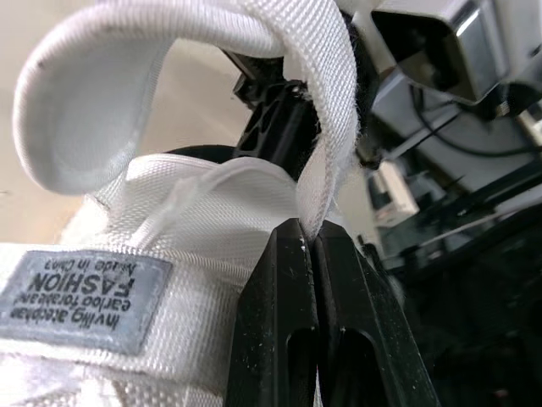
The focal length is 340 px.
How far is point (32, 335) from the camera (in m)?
0.06
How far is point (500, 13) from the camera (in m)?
0.10
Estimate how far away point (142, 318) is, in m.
0.06
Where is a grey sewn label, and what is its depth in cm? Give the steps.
Location: (80, 297)
Opposite edges: (76, 346), (90, 249)
Apparent size = √((90 − 76)² + (346 − 249)²) = 98 px
Real size ≈ 1.9 cm
Distance = focal length × real size / apparent size = 340 × 1.9 / 98 = 6.6 cm
